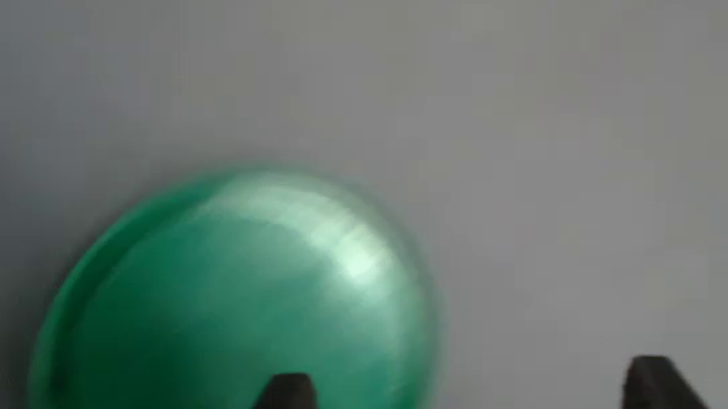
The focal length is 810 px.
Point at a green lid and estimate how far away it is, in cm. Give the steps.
Position in the image: (243, 276)
Endpoints: (36, 348), (434, 345)
Span in pixels = sqrt((434 - 36)**2 + (348 - 345)**2) = 398 px
True span ~ 9.0 cm
Distance from the camera = focal length * true span / span in pixels = 810 * 9.0 / 398 = 18.3 cm
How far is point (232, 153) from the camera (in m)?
0.18
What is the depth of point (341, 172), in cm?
19.2
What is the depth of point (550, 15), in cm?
20.7
